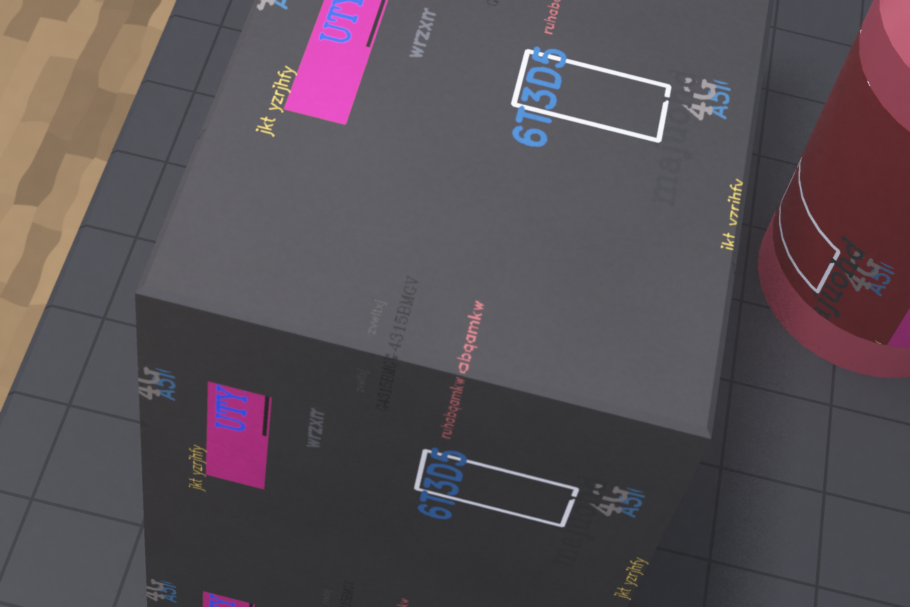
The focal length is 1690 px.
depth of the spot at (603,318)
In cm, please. approx. 19.0 cm
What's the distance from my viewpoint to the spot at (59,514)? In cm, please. approx. 40.5 cm
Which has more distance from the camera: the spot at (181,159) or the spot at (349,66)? the spot at (181,159)
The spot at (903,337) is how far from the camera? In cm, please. approx. 44.4 cm
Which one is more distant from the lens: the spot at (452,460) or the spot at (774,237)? the spot at (774,237)
